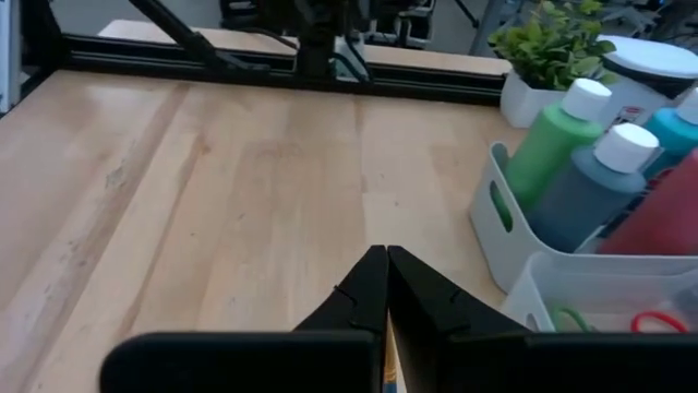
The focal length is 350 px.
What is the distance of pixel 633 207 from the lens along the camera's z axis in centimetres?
32.9

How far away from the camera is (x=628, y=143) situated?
21.8 centimetres

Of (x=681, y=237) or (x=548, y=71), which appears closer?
(x=681, y=237)

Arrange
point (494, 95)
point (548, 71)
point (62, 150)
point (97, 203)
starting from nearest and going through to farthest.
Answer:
1. point (97, 203)
2. point (62, 150)
3. point (548, 71)
4. point (494, 95)

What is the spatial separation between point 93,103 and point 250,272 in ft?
1.107

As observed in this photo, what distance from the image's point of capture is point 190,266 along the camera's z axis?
306 millimetres

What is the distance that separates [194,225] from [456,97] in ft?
1.397

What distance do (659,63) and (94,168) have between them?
2021 millimetres

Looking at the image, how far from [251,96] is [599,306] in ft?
1.567

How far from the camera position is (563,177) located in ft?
0.838

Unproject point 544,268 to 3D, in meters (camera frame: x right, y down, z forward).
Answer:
(0.150, 0.054, 0.270)

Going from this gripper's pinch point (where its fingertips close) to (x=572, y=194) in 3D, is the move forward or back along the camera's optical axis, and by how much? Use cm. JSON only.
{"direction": "forward", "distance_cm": 13.9}

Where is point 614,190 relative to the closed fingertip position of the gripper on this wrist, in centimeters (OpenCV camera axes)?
(16.1, -2.4, 11.7)

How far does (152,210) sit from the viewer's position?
34.3 cm

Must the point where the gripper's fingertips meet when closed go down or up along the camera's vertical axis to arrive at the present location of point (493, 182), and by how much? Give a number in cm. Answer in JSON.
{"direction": "up", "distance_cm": 3.3}

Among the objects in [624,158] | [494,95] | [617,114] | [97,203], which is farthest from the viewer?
[617,114]

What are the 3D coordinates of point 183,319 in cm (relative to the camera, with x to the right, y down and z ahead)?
(-13.0, 9.4, 27.4)

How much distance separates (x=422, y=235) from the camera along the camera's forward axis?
1.186ft

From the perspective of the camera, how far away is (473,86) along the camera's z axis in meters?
0.574

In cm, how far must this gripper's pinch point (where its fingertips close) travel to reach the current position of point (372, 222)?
25.8

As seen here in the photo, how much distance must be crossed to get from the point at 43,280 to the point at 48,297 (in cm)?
1.9

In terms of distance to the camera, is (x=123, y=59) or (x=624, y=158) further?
(x=123, y=59)

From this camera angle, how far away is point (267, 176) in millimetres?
395

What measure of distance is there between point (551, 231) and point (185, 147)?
0.384m

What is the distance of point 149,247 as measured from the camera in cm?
31.4

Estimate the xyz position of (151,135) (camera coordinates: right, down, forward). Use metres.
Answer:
(-0.239, -0.075, 0.419)
